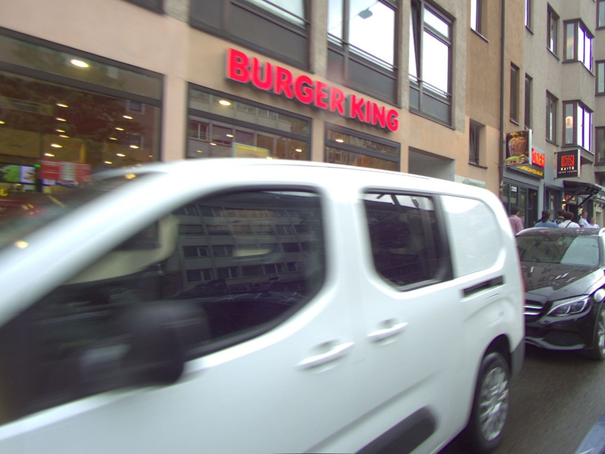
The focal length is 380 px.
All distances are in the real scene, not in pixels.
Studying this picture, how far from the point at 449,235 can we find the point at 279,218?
1.29 meters

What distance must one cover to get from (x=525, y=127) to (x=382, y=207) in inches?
507

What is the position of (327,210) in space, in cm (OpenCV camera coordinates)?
(10, -7, 152)

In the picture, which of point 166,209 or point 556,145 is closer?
point 166,209

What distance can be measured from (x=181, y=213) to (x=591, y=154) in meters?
19.0

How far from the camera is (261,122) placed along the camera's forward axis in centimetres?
145

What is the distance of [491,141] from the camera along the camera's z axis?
1065cm

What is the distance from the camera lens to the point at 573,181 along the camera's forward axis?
14.7 meters

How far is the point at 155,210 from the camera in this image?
3.71 feet

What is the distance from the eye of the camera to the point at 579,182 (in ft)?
47.9

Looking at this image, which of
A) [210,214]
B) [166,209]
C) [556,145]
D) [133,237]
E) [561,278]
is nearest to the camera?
[166,209]

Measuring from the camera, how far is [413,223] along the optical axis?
2067mm

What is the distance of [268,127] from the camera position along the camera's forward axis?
141 cm

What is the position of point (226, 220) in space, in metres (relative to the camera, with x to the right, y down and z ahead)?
(-0.26, -0.02, 1.27)

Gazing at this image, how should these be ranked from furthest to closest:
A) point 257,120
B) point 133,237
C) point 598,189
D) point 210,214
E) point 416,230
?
point 598,189
point 416,230
point 257,120
point 133,237
point 210,214

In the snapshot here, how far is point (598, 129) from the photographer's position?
1780 cm

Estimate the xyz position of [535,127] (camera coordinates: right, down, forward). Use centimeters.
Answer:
(815, -334, 1278)

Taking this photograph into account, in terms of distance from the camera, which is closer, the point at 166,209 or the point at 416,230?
the point at 166,209

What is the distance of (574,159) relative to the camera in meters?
13.6

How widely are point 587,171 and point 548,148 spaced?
5.09 m

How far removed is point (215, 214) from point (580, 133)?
17866 mm

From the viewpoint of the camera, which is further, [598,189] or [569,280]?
[598,189]

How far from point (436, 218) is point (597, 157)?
21.2 m
